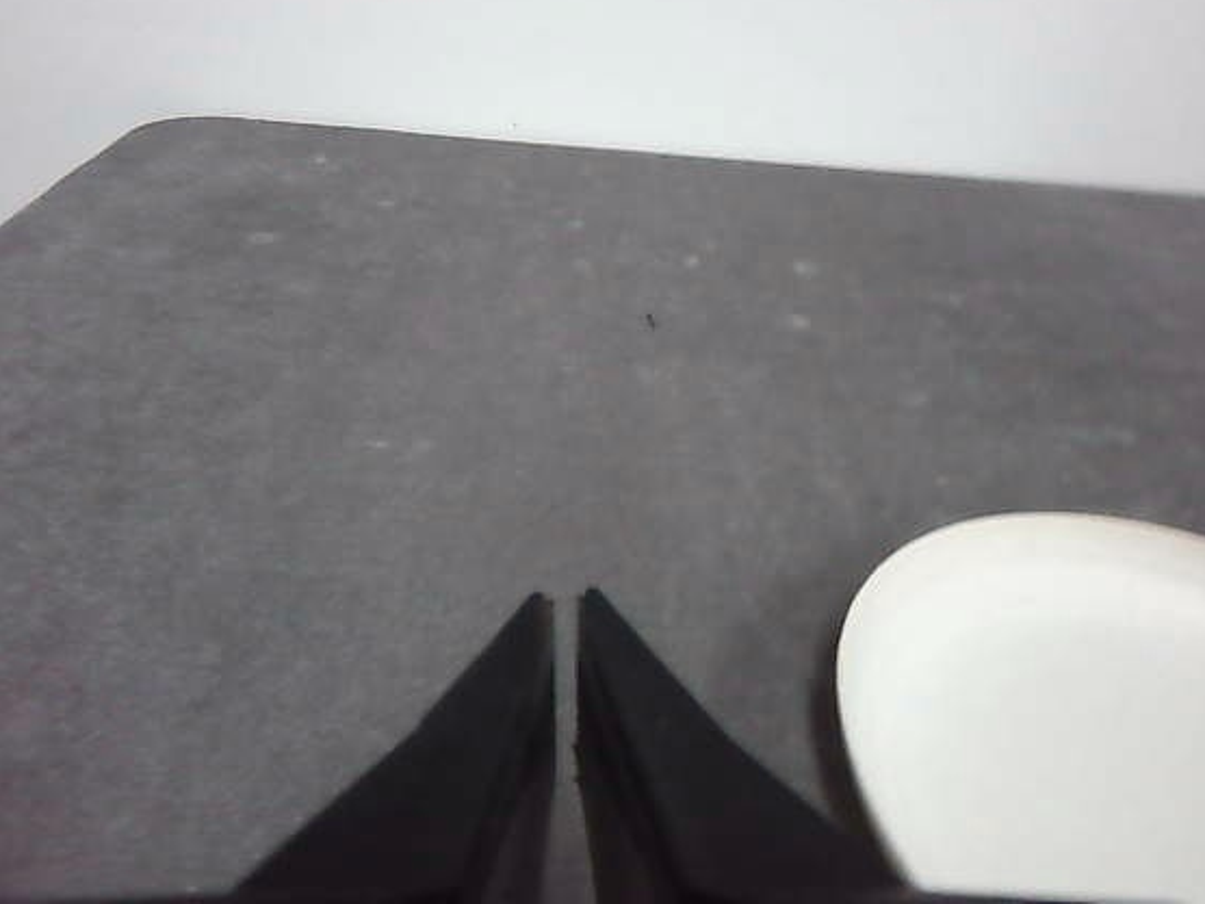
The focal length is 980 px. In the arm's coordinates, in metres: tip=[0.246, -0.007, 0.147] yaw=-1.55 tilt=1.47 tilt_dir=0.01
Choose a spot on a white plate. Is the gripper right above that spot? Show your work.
White plate: pixel (1047, 701)
Spot straight below the gripper: below the image
Offset right in the image ~ 0.154 m
Offset up in the image ~ 0.124 m
Image right, in the arm's axes = (cos(yaw), sin(yaw)) = (cos(-1.55), sin(-1.55)) = (0.021, -1.000)
Image up, in the arm's axes = (-sin(yaw), cos(yaw)) = (1.000, 0.021)
Move = offset right * image right + offset up * image up = 0.154 * (0.021, -1.000) + 0.124 * (1.000, 0.021) = (0.127, -0.151) m
Target = tip + move = (0.246, -0.007) + (0.127, -0.151) = (0.373, -0.158) m
Length of the move = sqrt(0.127**2 + (-0.151)**2) = 0.197 m
Lined up (within 0.02 m)? 0.197 >= 0.02, so no
